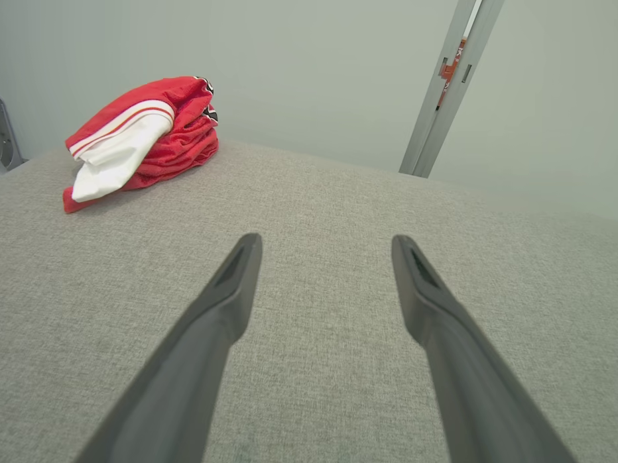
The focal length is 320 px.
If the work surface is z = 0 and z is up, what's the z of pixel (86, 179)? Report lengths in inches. 0.7 inches
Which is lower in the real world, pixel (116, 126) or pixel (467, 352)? Pixel (116, 126)
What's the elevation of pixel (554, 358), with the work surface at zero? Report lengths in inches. 0.0 inches
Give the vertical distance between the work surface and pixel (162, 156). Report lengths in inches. 0.7 inches
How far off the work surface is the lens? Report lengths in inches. 7.4 inches
